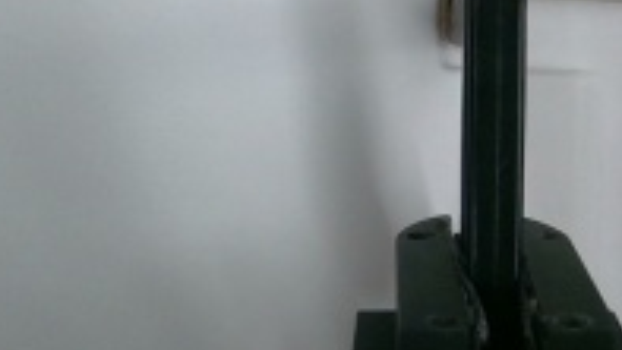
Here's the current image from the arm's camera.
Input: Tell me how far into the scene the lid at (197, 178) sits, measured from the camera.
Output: ~27.2cm.
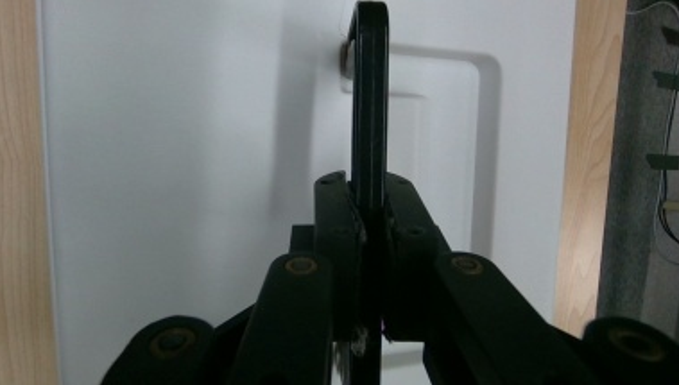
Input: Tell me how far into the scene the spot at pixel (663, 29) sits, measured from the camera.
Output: ~115.6cm.
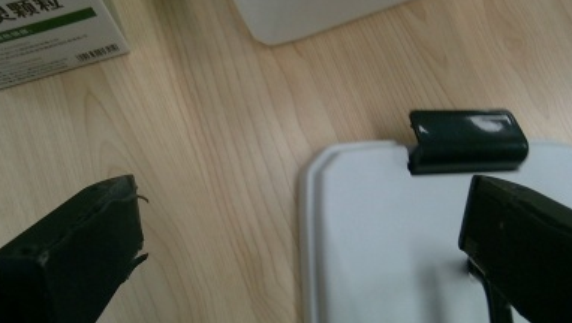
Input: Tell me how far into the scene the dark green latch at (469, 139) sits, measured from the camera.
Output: ~18.6cm.
